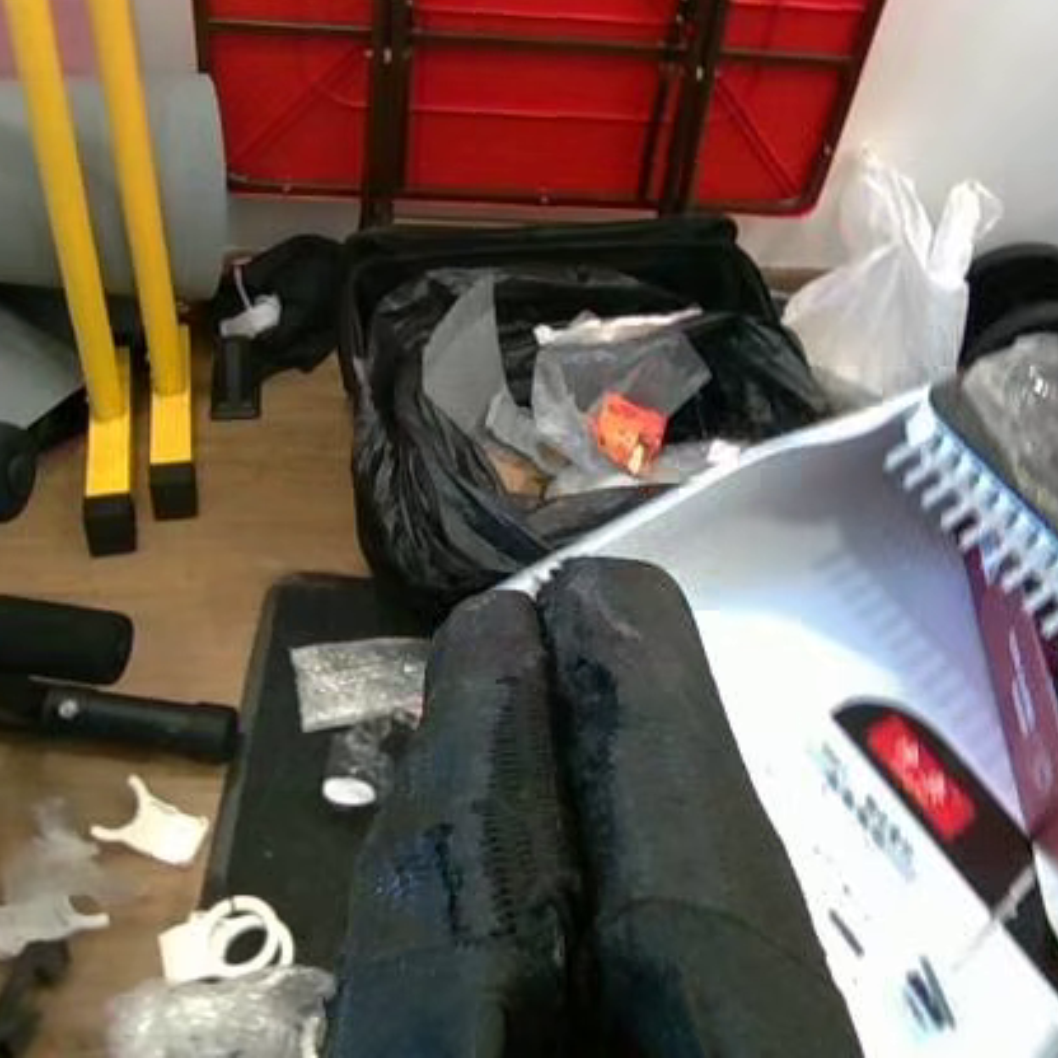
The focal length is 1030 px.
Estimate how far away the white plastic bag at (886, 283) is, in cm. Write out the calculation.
Real size: about 27.0 cm
Edges: (856, 386), (915, 188)
Size in pixels = sqrt((915 - 856)^2 + (386 - 188)^2) = 207 px
Depth = focal length * real size / size in pixels = 1030 * 27.0 / 207 = 134.3 cm
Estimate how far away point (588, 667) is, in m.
0.08
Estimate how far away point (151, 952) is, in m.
0.82
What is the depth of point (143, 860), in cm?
87.5
